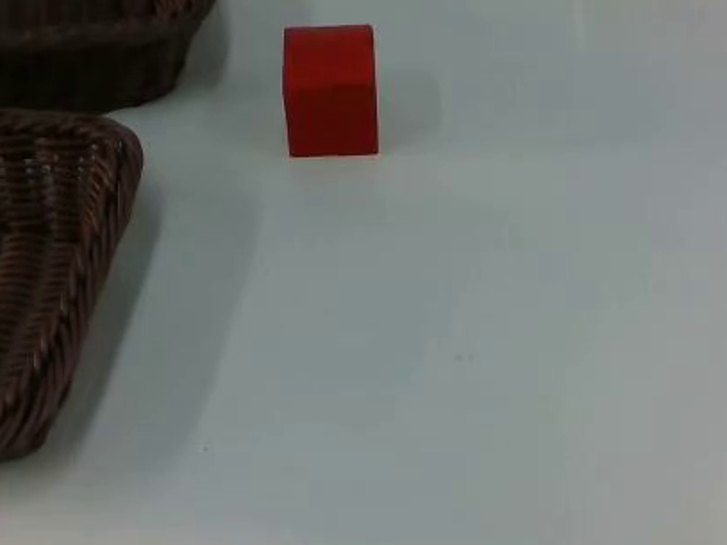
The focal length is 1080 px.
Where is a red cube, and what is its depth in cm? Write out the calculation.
Location: (331, 67)
Edge pixels: (327, 27), (332, 153)
Span in the image = √((332 − 327)² + (153 − 27)²) = 126 px
Real span ≈ 6.6 cm
Distance from the camera = focal length × real span / span in the image = 1080 × 6.6 / 126 = 56.6 cm
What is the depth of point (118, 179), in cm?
49.2
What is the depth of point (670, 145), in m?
0.582
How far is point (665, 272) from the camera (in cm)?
52.5
